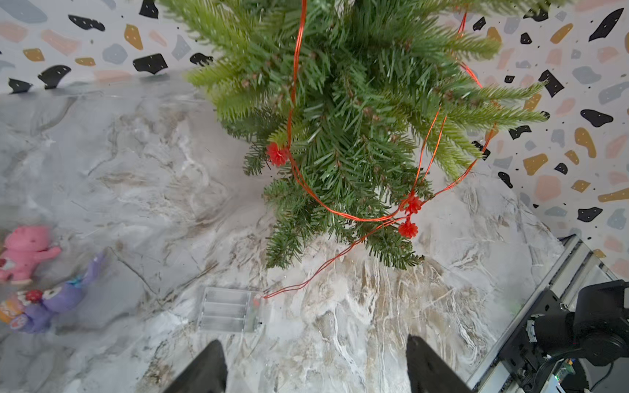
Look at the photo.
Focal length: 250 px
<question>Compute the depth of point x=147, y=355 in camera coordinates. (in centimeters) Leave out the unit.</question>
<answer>28.5</answer>
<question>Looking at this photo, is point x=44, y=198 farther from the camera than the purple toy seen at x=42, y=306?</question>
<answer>yes</answer>
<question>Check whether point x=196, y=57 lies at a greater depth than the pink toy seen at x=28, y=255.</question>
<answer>yes</answer>
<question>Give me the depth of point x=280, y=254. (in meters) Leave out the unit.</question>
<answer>0.193</answer>
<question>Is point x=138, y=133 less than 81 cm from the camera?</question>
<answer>yes</answer>
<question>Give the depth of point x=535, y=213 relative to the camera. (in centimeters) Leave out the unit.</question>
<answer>63.9</answer>
